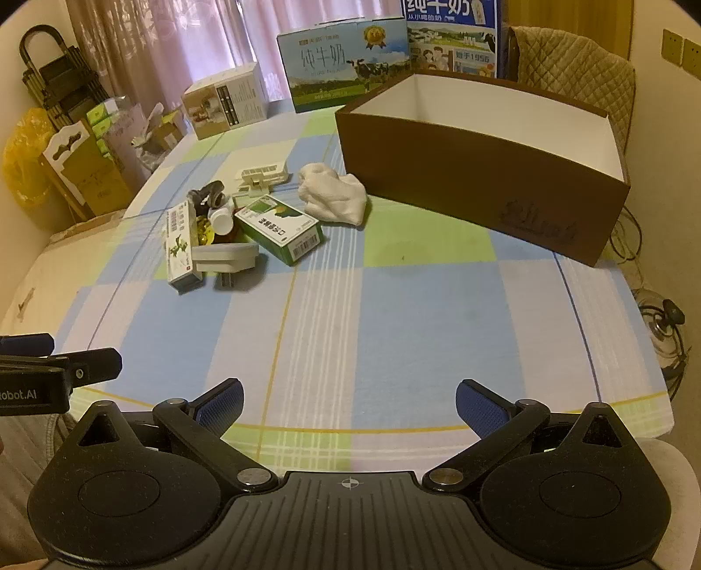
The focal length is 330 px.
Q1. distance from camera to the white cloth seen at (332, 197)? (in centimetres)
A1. Depth: 37 cm.

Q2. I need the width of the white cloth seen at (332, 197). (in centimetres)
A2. Looks like 8 cm.

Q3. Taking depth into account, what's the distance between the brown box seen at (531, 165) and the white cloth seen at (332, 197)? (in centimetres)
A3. approx 22 cm

